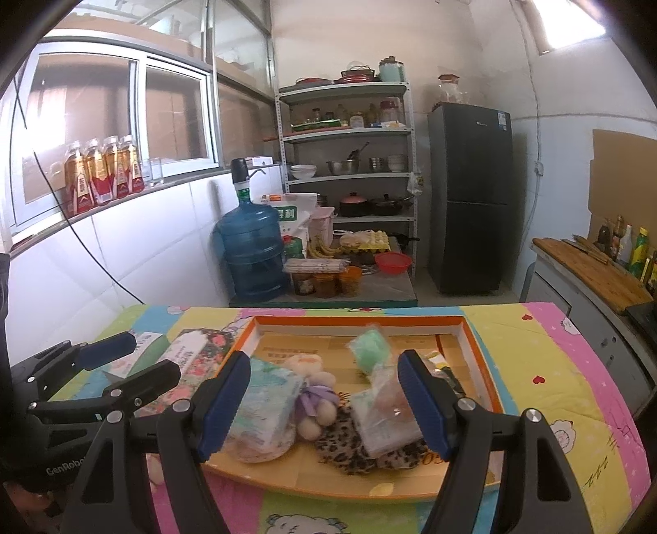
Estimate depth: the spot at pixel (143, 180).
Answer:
0.555 m
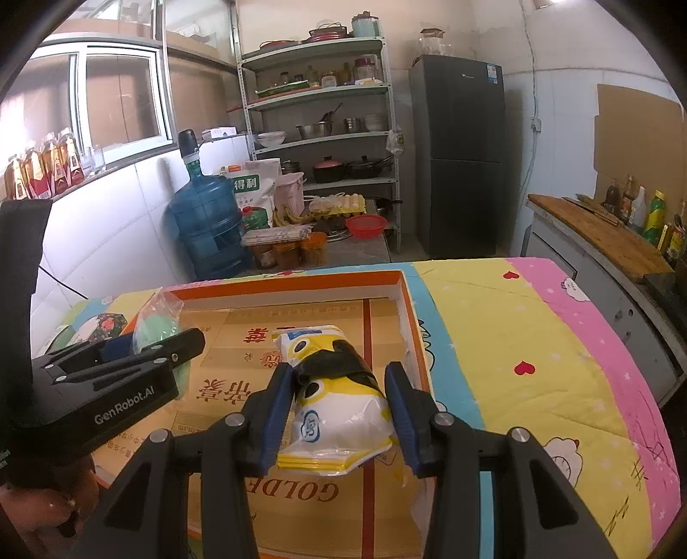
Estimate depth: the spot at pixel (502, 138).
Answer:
1.241 m
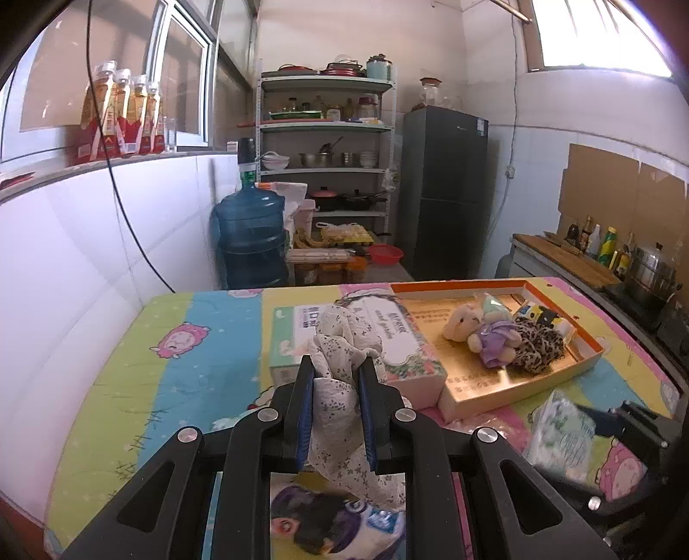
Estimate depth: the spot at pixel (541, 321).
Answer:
0.316 m
